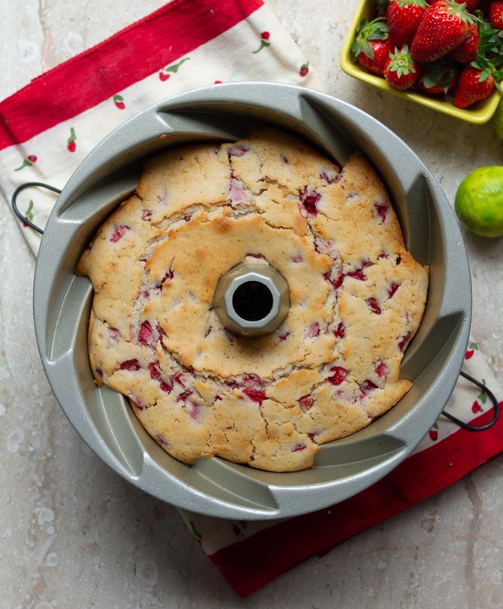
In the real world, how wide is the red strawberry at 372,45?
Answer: About 2.8 cm, judging by the image.
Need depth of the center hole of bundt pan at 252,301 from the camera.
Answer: 57.1 cm or so.
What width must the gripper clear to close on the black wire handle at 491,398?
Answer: Around 3.3 cm across.
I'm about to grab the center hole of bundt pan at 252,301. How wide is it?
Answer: Somewhere near 2.5 cm.
